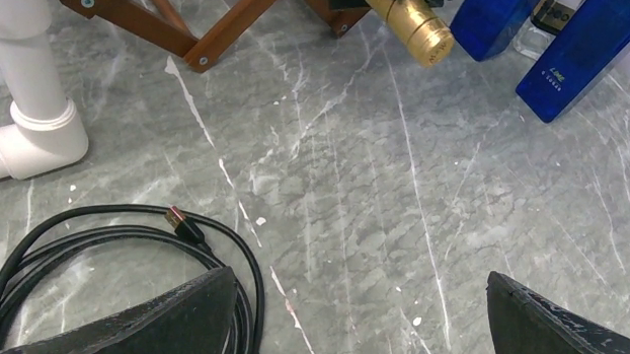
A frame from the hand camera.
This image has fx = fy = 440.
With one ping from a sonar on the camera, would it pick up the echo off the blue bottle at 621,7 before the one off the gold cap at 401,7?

no

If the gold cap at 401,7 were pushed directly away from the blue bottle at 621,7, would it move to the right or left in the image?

left

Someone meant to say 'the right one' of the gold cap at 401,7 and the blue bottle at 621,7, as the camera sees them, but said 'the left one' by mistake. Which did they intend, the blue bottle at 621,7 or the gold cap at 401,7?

the blue bottle

